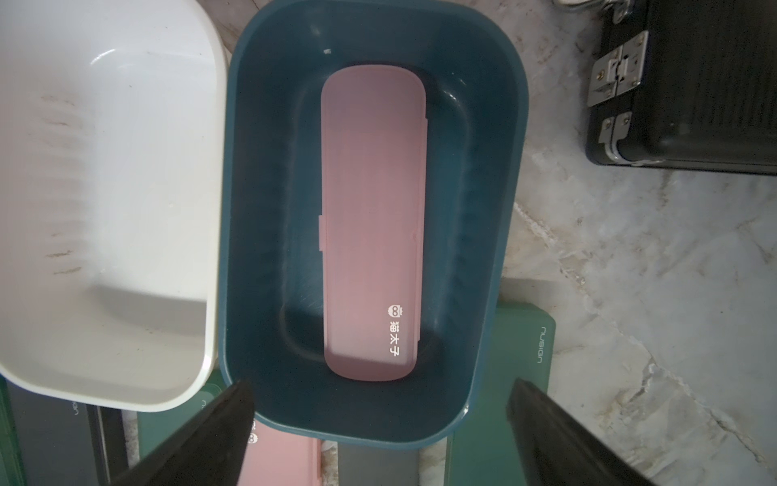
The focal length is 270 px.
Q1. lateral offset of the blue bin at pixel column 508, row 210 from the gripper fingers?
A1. That's 6.9 cm to the right.

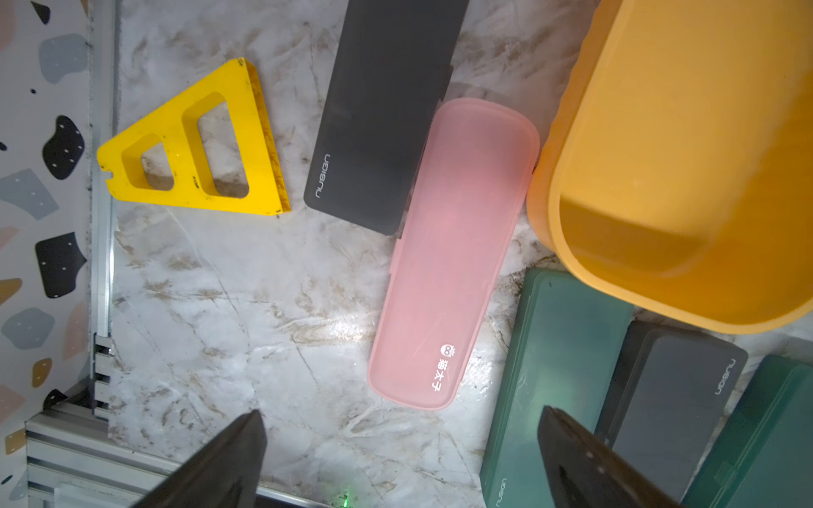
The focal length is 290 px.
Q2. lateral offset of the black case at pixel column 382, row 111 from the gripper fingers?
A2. That's 1.3 cm to the left.

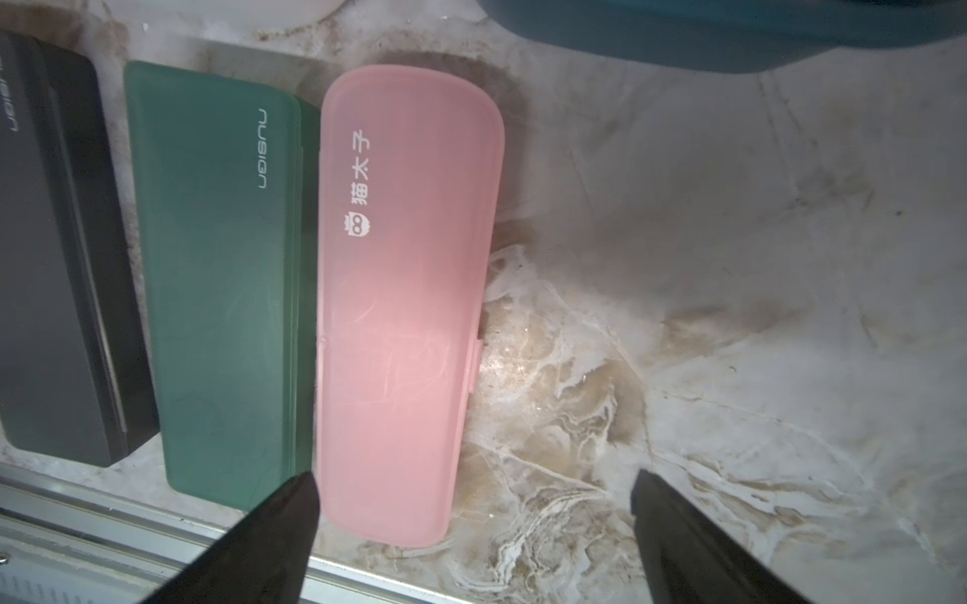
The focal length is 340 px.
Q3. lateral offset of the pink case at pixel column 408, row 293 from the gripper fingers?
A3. That's 3.1 cm to the left.

